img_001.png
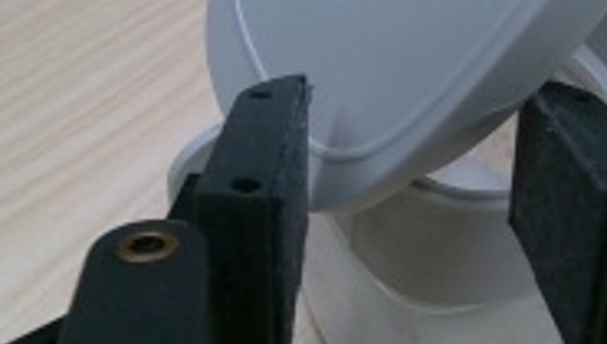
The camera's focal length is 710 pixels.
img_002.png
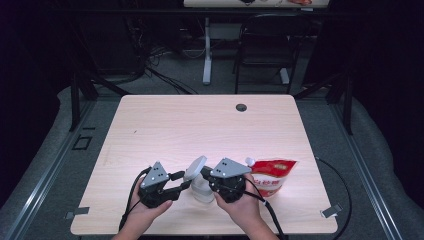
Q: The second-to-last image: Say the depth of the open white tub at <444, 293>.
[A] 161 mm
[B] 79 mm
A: A
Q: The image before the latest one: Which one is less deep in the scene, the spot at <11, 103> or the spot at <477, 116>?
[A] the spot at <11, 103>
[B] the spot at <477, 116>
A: B
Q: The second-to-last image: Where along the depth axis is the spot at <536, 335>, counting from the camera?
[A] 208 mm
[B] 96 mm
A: A
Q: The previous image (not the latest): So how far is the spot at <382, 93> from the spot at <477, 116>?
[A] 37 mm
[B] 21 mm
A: B
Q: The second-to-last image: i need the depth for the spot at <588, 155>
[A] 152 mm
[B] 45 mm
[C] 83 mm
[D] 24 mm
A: C
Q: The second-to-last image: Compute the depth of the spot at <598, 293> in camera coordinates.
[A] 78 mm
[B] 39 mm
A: A
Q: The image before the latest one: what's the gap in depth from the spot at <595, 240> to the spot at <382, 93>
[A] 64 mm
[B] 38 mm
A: B
